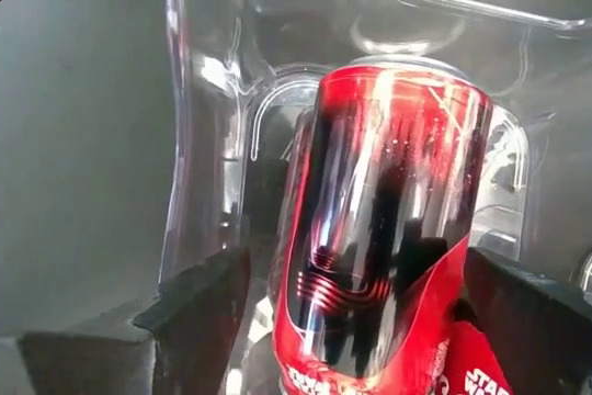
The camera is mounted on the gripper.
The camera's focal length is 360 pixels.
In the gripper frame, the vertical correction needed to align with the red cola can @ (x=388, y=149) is 3.7 cm up.
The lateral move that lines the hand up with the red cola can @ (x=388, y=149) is 0.5 cm right.
